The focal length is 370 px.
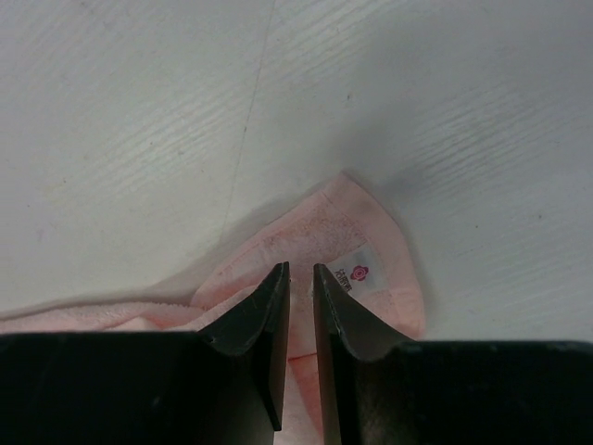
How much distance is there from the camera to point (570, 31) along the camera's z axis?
0.422 feet

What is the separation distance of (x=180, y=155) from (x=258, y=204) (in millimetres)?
45

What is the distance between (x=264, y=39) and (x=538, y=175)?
0.128m

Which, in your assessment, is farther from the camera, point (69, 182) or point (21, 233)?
point (21, 233)

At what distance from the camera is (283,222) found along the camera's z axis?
186 mm

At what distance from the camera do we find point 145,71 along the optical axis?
0.165 metres

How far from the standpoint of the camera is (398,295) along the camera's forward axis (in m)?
0.193

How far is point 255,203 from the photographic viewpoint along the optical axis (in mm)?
185

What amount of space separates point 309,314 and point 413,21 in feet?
0.486

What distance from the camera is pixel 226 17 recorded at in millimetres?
148

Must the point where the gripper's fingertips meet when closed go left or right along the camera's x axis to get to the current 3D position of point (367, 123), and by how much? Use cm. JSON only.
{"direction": "right", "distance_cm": 2.9}

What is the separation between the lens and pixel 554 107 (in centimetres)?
14.0

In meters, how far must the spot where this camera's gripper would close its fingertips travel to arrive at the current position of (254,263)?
0.053

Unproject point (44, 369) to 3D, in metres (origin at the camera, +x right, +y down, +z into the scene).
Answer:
(-0.023, 0.013, 0.032)

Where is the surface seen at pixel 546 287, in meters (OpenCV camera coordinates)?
(0.117, 0.029, 0.175)

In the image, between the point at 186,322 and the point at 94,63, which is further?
the point at 186,322

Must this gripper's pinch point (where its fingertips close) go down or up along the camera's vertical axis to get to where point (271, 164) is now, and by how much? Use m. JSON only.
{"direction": "up", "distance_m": 0.048}

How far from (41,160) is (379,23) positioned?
187 millimetres

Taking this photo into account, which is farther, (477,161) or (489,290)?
(489,290)

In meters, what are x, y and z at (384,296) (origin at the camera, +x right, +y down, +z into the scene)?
(0.043, 0.036, 0.195)

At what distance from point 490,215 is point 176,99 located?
15.3 centimetres

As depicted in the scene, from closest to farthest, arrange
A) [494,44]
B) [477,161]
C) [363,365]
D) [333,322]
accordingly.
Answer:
1. [363,365]
2. [333,322]
3. [494,44]
4. [477,161]

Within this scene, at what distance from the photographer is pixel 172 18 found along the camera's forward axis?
15.2 cm

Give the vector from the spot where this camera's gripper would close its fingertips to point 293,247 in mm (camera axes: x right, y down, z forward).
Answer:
(-4, -8, 40)

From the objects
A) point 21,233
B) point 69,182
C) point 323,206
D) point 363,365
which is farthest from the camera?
point 21,233

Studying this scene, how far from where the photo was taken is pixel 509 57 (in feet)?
0.444

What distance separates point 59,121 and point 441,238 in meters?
0.200
